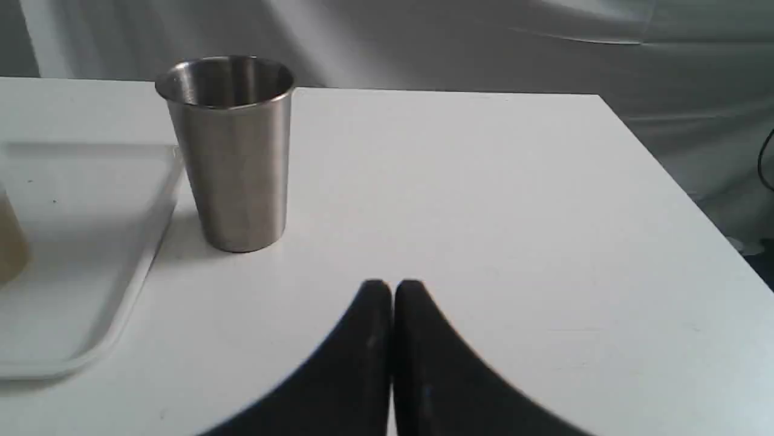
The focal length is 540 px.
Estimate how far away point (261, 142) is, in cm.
34.0
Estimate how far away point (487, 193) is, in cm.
49.0
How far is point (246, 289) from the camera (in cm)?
36.0
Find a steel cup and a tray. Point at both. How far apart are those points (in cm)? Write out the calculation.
Steel cup: at (233, 152), depth ≈ 33.5 cm
Tray: at (91, 254), depth ≈ 37.3 cm
Difference in the image plane ≈ 12.6 cm
Depth difference = 37.3 - 33.5 = 3.8 cm
Distance = √(difference in the image plane² + depth difference²) = √(12.6² + 3.8²) = 13.2 cm
